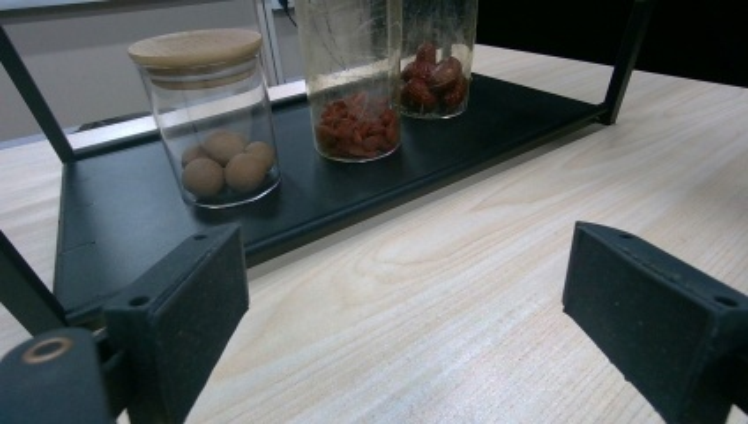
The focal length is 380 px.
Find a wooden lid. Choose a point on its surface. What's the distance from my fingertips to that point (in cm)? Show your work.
Where the fingertips would meet: pixel (406, 237), depth ~ 11.4 cm
Wooden lid: pixel (201, 48), depth ~ 18.8 cm
Forward = object depth - fingertip depth = 18.8 - 11.4 = 7.4 cm
Right of the fingertips ~ -9.5 cm
Down from the fingertips ~ -8.8 cm
Distance = sqrt(forward**2 + right**2 + down**2) = sqrt(7.4**2 + (-9.5)**2 + (-8.8)**2) = 14.9 cm
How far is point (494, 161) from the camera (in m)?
0.267
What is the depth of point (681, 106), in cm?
34.5
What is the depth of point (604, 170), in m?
0.258
